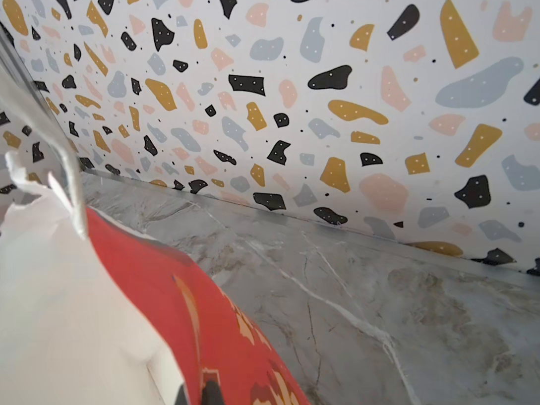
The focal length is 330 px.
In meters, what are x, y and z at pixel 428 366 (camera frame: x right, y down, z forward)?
(0.154, 0.155, 0.376)

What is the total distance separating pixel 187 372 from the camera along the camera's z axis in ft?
0.275

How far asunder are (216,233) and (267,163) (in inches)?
5.15

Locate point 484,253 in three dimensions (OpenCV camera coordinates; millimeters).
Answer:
(252, 59, 472)

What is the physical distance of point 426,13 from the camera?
335mm

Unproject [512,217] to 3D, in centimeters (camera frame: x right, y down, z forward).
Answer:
(25.6, 1.6, 42.9)

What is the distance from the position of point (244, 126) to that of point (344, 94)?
0.146 metres

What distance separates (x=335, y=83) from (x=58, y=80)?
1.748 ft

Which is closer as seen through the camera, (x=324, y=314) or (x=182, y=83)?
(x=324, y=314)

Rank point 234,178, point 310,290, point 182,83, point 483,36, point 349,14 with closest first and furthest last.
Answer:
point 483,36 < point 349,14 < point 310,290 < point 182,83 < point 234,178

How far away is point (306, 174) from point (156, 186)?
0.336 metres

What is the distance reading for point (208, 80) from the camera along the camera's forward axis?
46.6 cm

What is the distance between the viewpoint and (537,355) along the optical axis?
14.83 inches

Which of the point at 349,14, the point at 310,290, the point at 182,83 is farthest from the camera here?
the point at 182,83

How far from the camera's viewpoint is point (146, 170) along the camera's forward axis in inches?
26.16

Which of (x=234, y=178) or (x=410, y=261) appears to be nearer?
(x=410, y=261)

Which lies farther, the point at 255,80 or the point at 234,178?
the point at 234,178

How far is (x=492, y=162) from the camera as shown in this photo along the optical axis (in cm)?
39.9

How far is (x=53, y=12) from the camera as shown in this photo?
48.9cm

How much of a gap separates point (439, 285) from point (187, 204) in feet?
1.275

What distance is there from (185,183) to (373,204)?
33.7 cm

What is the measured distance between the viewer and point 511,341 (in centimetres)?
38.8

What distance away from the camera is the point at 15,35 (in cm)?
56.0
